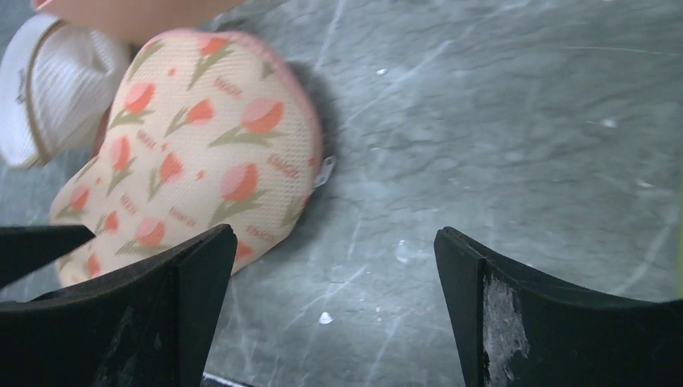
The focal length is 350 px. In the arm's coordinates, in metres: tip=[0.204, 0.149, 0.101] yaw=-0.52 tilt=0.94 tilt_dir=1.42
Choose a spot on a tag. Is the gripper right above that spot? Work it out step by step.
Tag: pixel (330, 160)
Going straight down, the gripper lands at: (401, 217)
Gap right in the image ≈ -0.053 m
Gap up in the image ≈ 0.040 m
Image right, in the arm's axes = (cos(yaw), sin(yaw)) = (cos(-0.52), sin(-0.52)) = (0.868, -0.497)
Image up, in the arm's axes = (-sin(yaw), cos(yaw)) = (0.497, 0.868)
Move = gap right × image right + gap up × image up = -0.053 × (0.868, -0.497) + 0.040 × (0.497, 0.868) = (-0.026, 0.061) m
New position = tip + move = (0.204, 0.149) + (-0.026, 0.061) = (0.178, 0.210) m
Length of the move = √((-0.026)² + 0.061²) = 0.066 m
Lined up (within 0.02 m)? 0.066 ≥ 0.02, so no
